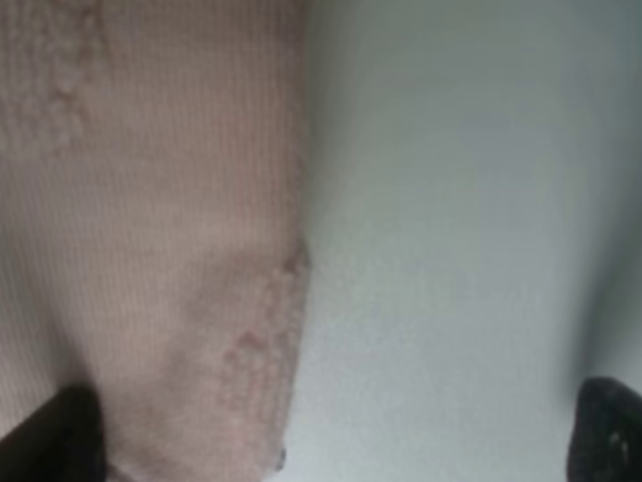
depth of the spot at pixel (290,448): 121mm
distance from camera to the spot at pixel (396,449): 123mm
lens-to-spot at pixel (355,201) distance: 104mm
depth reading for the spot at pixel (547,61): 97mm
